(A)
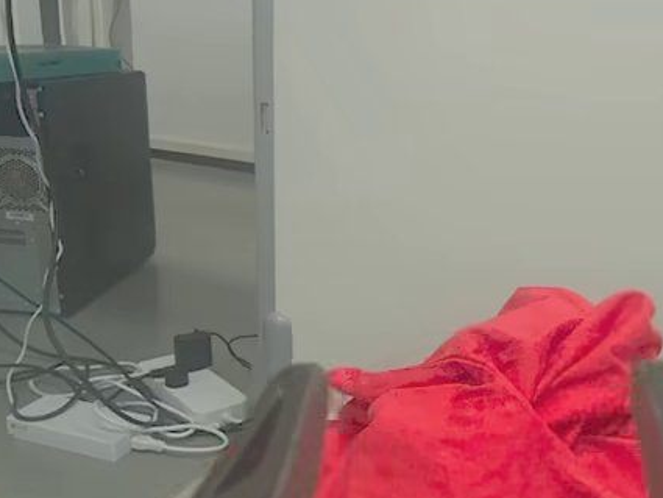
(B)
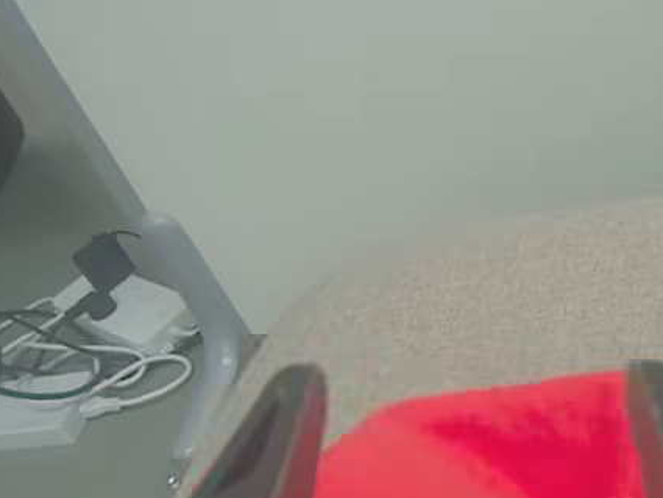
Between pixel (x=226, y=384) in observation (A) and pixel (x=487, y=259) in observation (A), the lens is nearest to pixel (x=487, y=259) in observation (A).
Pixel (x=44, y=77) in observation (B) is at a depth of 65 centimeters.
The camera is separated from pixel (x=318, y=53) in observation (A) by 87 centimeters.
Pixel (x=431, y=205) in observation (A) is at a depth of 86 centimeters.
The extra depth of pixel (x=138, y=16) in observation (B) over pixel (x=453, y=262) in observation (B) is 23 centimeters.
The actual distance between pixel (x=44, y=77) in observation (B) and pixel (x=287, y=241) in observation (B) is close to 23 centimeters.
